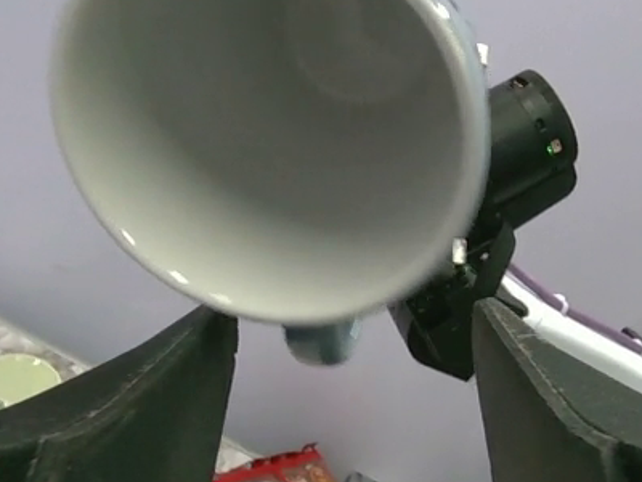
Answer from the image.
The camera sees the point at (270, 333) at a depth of eighty-four centimetres.
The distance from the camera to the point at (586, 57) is sixty-seven centimetres.
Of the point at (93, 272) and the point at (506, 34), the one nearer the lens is the point at (506, 34).
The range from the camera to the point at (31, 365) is sixty-six centimetres.
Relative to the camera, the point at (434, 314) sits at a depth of thirty-three centimetres.
